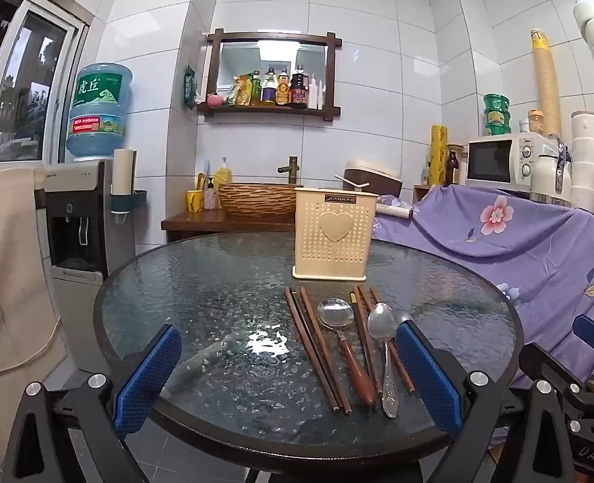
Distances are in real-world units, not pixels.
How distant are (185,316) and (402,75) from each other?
1.733 meters

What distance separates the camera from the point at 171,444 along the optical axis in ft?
2.190

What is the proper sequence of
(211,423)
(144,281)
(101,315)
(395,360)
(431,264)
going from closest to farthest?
(211,423) → (395,360) → (101,315) → (144,281) → (431,264)

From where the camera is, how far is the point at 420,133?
4.716ft

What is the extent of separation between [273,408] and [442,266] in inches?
22.20

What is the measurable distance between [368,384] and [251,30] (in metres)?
1.760

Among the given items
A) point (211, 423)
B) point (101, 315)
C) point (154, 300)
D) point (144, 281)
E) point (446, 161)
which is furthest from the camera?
point (446, 161)

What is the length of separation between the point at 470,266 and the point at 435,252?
5.99 inches

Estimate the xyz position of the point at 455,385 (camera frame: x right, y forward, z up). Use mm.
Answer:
(50, 64, -44)

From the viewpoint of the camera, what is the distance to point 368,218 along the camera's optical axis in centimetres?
44.4

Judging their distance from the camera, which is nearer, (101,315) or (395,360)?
(395,360)

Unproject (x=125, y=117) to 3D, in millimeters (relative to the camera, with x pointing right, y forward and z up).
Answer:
(-725, 872, 534)

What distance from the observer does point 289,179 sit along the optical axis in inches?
53.67

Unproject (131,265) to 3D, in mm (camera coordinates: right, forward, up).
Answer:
(-337, 468, -47)

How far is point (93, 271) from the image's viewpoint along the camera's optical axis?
2.573ft

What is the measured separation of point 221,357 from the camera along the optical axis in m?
0.243

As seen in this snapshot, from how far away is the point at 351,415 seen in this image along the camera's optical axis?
0.583 feet

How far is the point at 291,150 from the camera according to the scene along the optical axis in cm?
141.5

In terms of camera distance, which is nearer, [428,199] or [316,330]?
[316,330]

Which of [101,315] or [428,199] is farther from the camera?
[428,199]

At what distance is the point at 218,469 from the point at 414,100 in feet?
6.741

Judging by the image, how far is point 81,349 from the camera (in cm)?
84.5

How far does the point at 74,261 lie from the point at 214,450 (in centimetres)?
107.7
